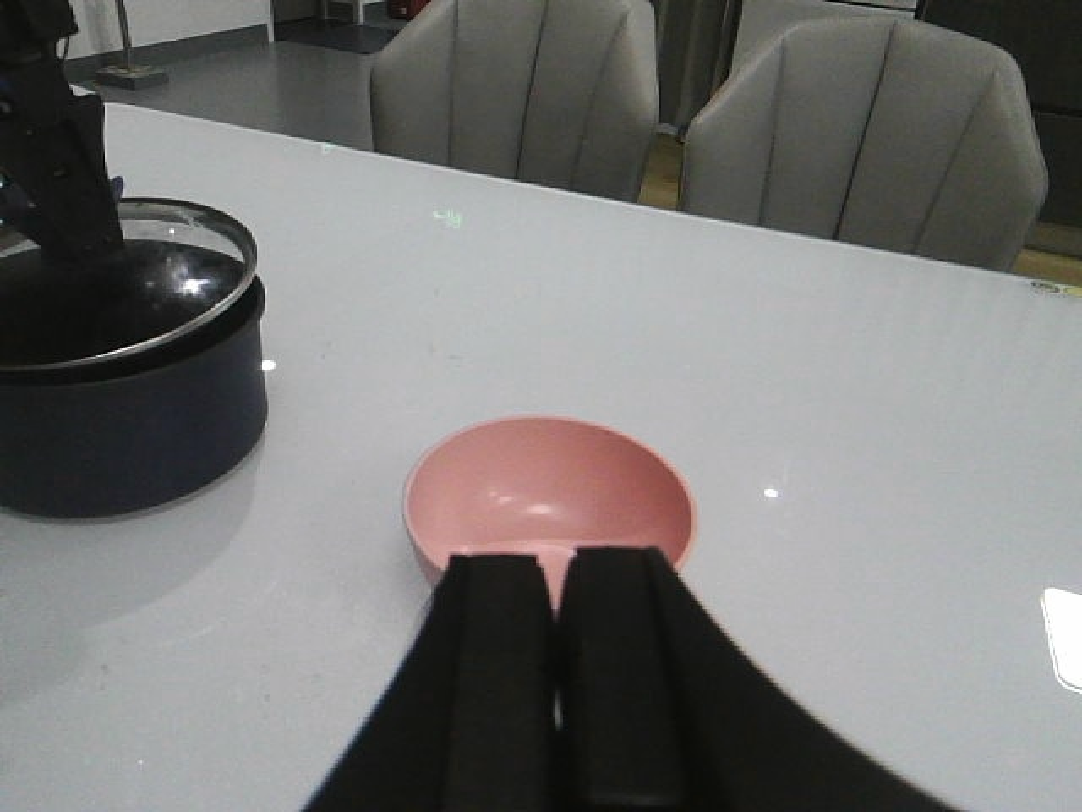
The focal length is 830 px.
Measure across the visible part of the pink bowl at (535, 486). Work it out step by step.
Actual size ≈ 13.5 cm
Opposite edges: (404, 511), (694, 511)
Size in pixels = 694 − 404 = 290 px
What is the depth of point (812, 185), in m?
1.247
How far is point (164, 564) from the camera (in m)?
0.412
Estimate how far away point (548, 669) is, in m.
0.092
